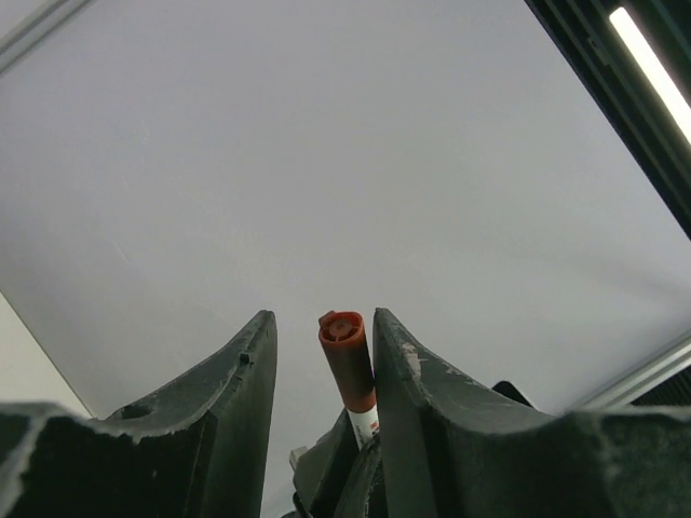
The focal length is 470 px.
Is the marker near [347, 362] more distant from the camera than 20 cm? No
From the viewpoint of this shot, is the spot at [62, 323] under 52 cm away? No
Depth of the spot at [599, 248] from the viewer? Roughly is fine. 75 cm
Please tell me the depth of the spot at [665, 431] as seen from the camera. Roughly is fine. 3 cm
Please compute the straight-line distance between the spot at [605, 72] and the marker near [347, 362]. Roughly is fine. 273 cm
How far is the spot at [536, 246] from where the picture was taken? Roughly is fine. 75 cm
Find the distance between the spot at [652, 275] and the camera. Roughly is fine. 75 cm
